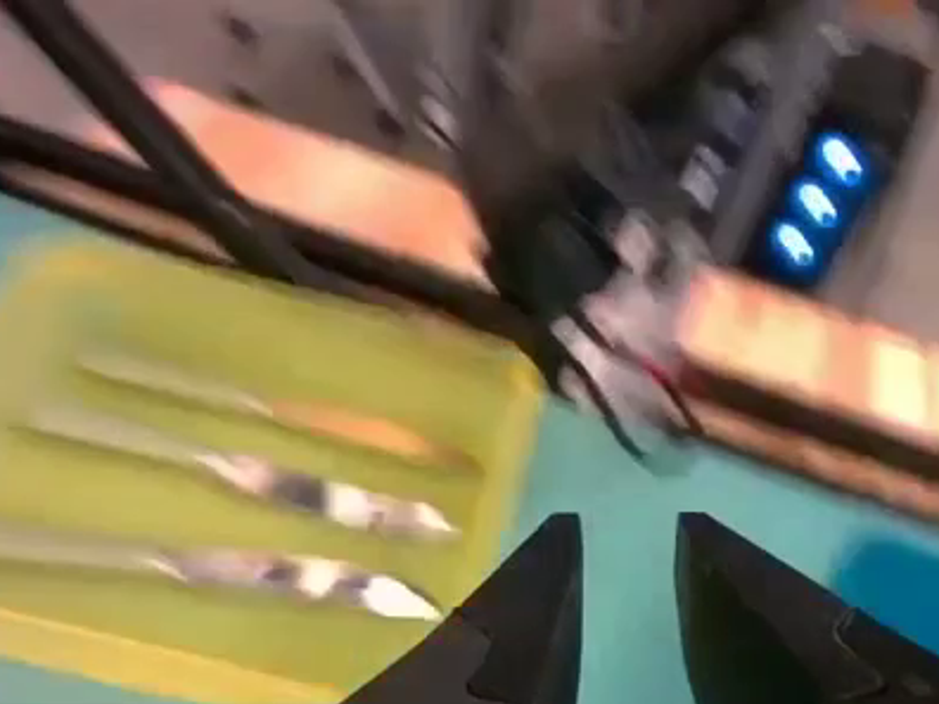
Is the slim metal utensil seen at (126, 368) on the left or right of the gripper as seen in the photo?

left

